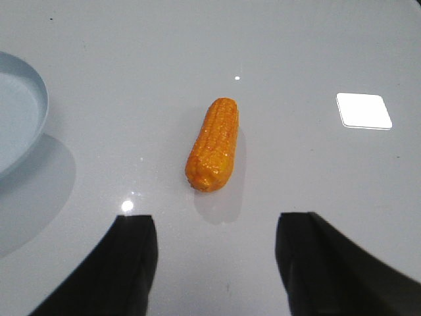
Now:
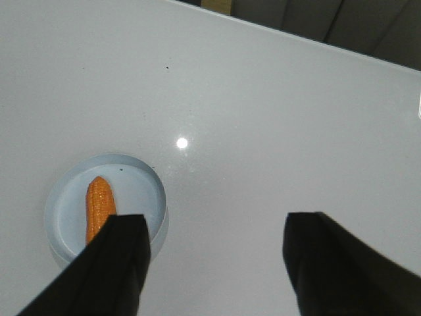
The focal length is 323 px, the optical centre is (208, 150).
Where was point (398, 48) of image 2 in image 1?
out of view
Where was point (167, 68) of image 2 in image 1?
[51, 19]
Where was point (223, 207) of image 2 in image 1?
[143, 117]
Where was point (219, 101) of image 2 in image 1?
[119, 33]
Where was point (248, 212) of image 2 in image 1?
[176, 115]
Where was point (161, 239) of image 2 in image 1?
[63, 165]
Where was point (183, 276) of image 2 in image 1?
[100, 197]
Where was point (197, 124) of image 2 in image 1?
[96, 54]
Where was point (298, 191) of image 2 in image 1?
[230, 87]
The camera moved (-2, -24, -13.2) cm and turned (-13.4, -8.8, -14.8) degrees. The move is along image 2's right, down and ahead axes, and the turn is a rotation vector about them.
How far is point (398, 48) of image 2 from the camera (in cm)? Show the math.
Match in image 1: out of view, so can't triangulate
Estimated depth ≈ 72.3 cm
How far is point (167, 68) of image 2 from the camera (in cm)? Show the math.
Match in image 1: (51, 19)
Lens distortion: small
Without the rotation = (51, 19) rotated by (13.4, 8.8, 14.8) degrees = (141, -103)
Parallax in y = -103 - 68 = -171 px
Pixels from centre = -103 - 150 = -253 px
Depth = (focal length * move down - pixels from centre * move ahead) / parallax = (323 * (-24) - (-253) * (-13.2)) / (-171) = (-7752 - 3339.6) / (-171) = -11091.6 / (-171) = 64.9 cm
